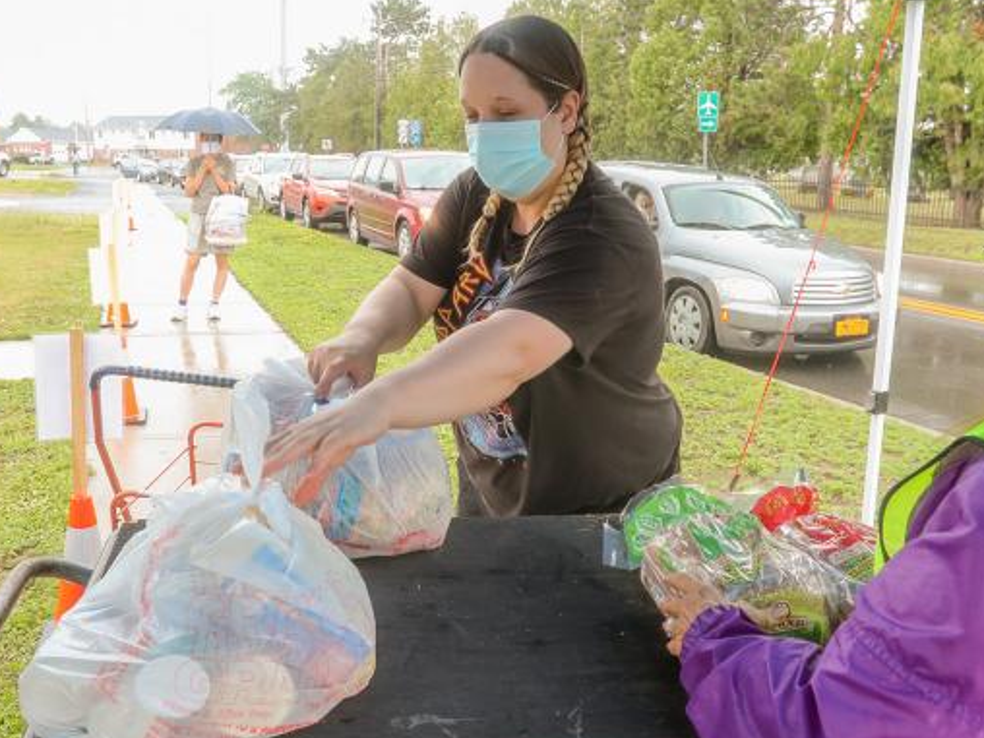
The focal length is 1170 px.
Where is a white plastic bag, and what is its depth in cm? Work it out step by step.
Pixel: (206, 636)
Endpoints: (28, 721), (349, 562)
Apparent size = √((349 − 28)² + (721 − 562)²) = 358 px
Physical size ≈ 35.1 cm
Distance from the camera = focal length × physical size ÷ apparent size = 1170 × 35.1 ÷ 358 = 114.7 cm
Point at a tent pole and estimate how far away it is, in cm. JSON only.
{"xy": [891, 254], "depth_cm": 274.8}
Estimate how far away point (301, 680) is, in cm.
116.0
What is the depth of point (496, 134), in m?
1.660
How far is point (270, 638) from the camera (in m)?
1.143
